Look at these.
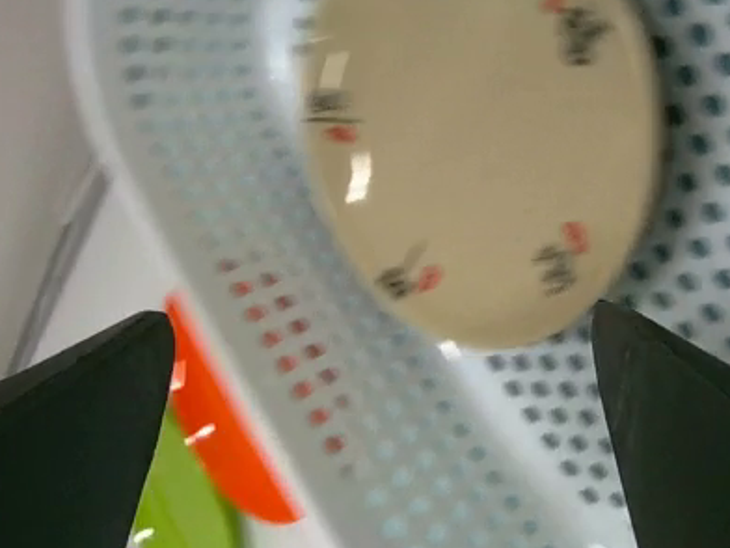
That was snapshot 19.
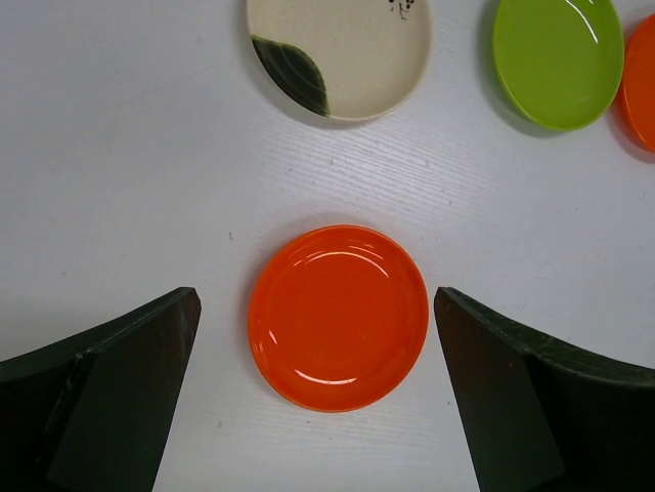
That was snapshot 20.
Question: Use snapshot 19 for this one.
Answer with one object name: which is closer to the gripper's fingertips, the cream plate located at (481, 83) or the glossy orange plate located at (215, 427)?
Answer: cream plate

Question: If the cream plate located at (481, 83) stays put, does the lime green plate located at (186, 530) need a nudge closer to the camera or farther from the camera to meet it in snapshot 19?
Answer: closer

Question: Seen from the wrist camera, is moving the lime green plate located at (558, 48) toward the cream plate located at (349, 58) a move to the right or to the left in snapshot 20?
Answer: left

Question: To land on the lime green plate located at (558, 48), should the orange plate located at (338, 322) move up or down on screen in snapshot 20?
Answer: up

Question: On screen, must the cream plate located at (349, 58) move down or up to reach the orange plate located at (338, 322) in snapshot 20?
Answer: down

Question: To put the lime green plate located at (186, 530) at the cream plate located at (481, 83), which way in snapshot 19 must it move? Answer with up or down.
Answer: up

